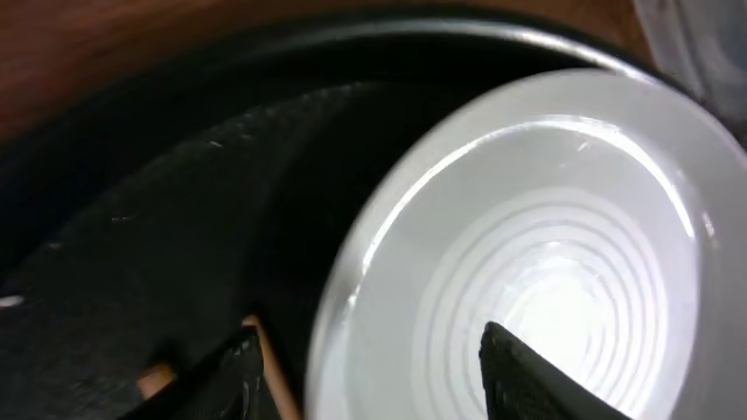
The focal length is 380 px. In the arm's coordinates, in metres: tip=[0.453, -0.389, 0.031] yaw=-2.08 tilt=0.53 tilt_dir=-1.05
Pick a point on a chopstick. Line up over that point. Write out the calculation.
Chopstick: at (271, 372)
Spot straight below the gripper: (350, 318)
Offset right in the image ~ -0.023 m
Offset up in the image ~ -0.018 m
Image right, in the arm's axes = (cos(yaw), sin(yaw)) = (cos(-2.08), sin(-2.08)) = (-0.487, -0.873)
Image up, in the arm's axes = (-sin(yaw), cos(yaw)) = (0.873, -0.487)
Move = offset right * image right + offset up * image up = -0.023 * (-0.487, -0.873) + (-0.018) * (0.873, -0.487) = (-0.005, 0.029) m
Target = tip + move = (0.453, -0.389) + (-0.005, 0.029) = (0.448, -0.360) m
Distance to move = sqrt((-0.005)**2 + 0.029**2) = 0.029 m
Lined up before the move (within 0.02 m)? 0.029 >= 0.02, so no
